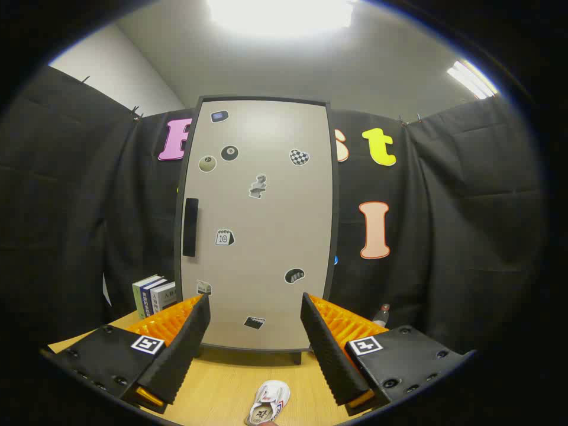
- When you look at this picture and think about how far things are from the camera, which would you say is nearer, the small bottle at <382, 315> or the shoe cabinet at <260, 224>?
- The shoe cabinet
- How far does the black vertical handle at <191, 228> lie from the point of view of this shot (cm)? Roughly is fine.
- 40 cm
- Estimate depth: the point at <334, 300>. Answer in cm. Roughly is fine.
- 88 cm
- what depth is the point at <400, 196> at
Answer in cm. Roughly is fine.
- 89 cm
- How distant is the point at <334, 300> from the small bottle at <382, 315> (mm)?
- 309 mm
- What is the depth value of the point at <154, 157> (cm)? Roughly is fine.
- 89 cm
